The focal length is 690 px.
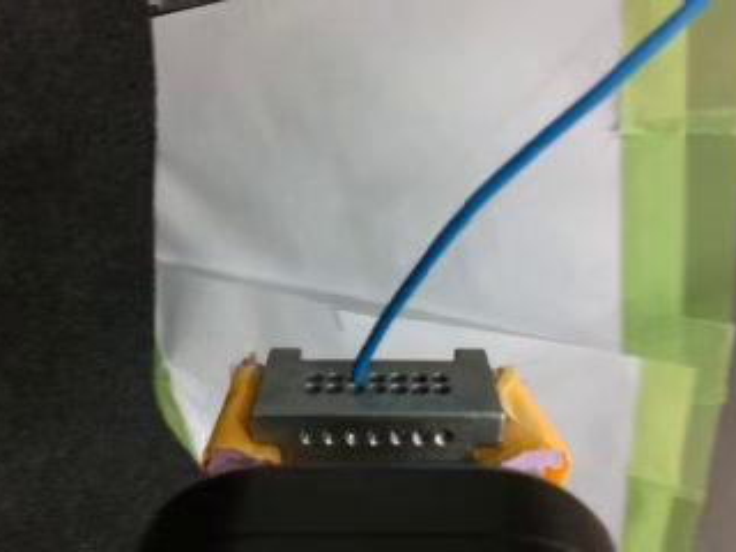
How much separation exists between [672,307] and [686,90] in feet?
0.345

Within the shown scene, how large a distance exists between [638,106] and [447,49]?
0.313 ft

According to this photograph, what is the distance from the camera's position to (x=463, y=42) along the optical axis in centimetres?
34.2

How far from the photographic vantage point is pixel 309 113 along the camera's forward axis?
40.5 centimetres

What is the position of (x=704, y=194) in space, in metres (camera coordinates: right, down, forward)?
(0.152, -0.037, 0.316)

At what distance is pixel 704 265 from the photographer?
1.082ft

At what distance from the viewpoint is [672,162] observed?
31.7 cm

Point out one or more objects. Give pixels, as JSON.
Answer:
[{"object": "grey connector", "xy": [376, 403]}]

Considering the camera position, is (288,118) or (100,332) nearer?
(288,118)

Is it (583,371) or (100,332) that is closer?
(583,371)

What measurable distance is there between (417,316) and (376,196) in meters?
0.079

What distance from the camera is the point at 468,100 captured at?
353 mm

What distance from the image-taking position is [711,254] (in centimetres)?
32.6

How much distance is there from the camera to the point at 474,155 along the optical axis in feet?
1.193

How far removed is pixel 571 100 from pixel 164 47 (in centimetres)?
25.4

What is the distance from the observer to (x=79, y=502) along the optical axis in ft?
1.801

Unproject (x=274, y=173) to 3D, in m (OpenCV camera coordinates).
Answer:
(-0.059, -0.065, 0.439)

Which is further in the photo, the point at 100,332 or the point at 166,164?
the point at 100,332
